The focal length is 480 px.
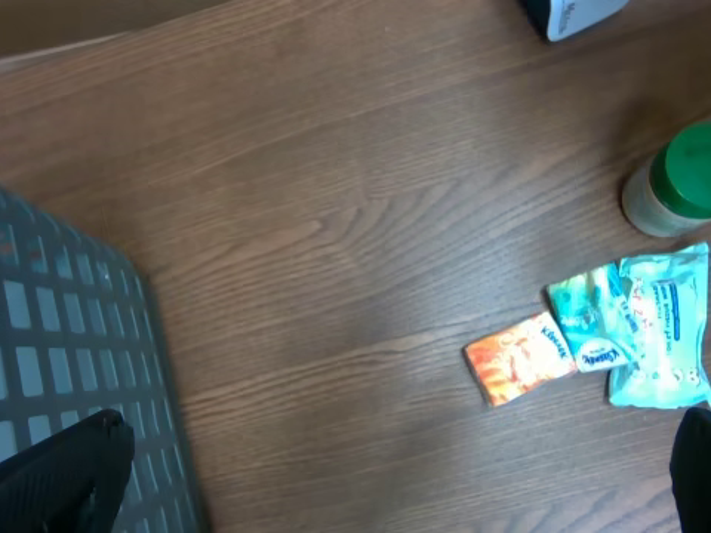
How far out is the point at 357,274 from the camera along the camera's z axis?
429mm

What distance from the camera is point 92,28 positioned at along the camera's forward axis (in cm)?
52.3

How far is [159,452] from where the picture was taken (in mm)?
97

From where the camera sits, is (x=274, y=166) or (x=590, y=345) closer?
(x=590, y=345)

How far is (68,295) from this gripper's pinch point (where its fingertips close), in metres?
0.28

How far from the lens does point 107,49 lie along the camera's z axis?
0.52m

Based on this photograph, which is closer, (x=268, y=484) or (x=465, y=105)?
(x=268, y=484)

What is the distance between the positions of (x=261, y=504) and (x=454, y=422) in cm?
17.6

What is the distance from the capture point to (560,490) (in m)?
0.37

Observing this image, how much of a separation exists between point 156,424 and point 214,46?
0.48m

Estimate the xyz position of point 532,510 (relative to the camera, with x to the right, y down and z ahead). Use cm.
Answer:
(14.2, 19.5, 37.3)

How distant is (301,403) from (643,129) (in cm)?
38.6

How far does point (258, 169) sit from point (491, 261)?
9.14 inches

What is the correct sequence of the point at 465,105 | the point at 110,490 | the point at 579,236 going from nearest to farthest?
the point at 110,490 < the point at 579,236 < the point at 465,105

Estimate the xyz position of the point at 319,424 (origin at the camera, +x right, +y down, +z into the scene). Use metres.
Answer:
(-0.030, 0.134, 0.412)

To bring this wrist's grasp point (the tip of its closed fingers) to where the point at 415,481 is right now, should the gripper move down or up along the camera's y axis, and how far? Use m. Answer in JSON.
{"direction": "down", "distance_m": 0.143}

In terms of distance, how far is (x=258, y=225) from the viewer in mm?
453

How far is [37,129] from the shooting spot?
510mm

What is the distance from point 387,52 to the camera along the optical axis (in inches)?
18.23

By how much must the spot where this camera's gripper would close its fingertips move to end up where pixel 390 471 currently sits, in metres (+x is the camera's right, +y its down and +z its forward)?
(0.024, 0.136, 0.301)

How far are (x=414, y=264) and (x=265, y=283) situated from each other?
135mm

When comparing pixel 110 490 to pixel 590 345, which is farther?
pixel 590 345

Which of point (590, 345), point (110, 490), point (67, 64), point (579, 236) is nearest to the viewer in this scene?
point (110, 490)

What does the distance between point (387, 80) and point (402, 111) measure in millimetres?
36

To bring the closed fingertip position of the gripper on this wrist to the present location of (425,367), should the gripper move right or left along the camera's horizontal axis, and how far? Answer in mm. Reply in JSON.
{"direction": "right", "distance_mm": 55}

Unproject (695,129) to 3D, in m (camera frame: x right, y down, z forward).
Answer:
(0.240, -0.097, 0.323)

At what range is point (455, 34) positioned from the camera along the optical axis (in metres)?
0.46
